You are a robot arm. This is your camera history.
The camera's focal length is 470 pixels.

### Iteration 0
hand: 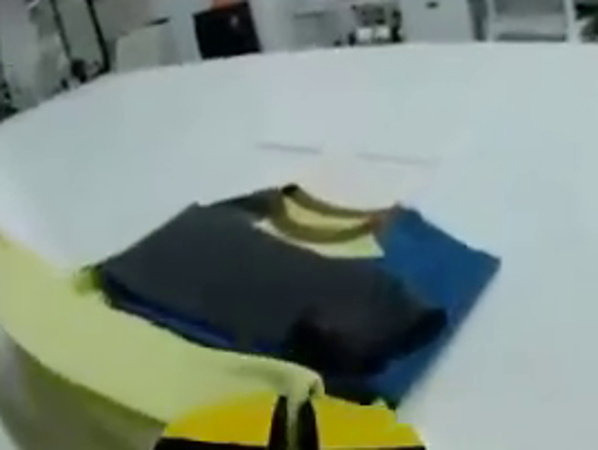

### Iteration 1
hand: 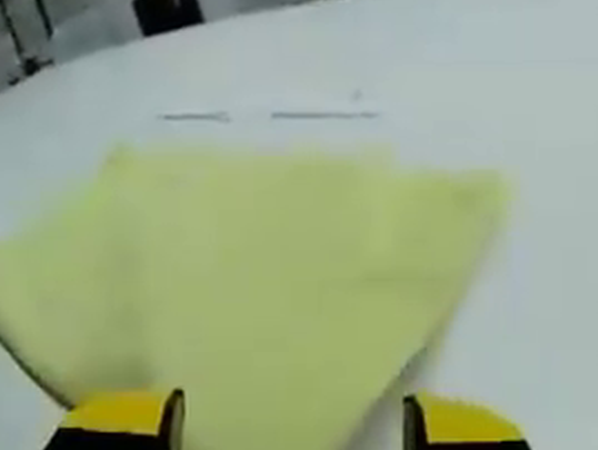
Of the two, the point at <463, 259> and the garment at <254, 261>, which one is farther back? the garment at <254, 261>
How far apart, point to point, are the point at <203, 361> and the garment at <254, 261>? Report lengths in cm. 7 centimeters
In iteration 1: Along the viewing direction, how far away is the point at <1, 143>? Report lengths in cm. 72 centimeters
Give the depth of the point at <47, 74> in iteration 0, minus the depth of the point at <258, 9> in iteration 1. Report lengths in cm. 212 centimeters
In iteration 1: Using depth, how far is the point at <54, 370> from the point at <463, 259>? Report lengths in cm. 20 centimeters
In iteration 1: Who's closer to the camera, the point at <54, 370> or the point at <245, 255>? the point at <54, 370>
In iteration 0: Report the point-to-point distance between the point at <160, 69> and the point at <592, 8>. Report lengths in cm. 199 centimeters
